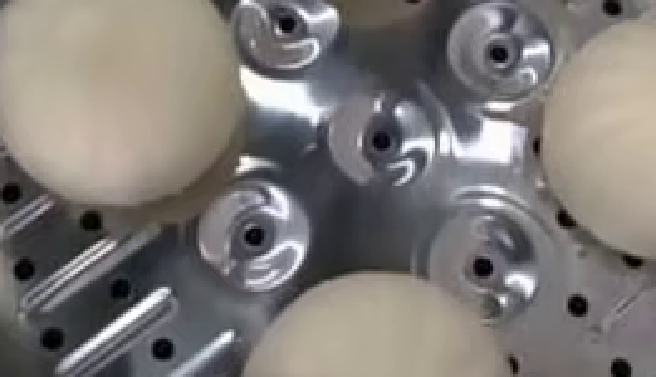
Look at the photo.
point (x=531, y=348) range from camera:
25.6 cm
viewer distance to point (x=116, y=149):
23.2 cm
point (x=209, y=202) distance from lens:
26.3 cm
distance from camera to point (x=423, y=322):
24.1 cm
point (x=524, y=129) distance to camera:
27.5 cm
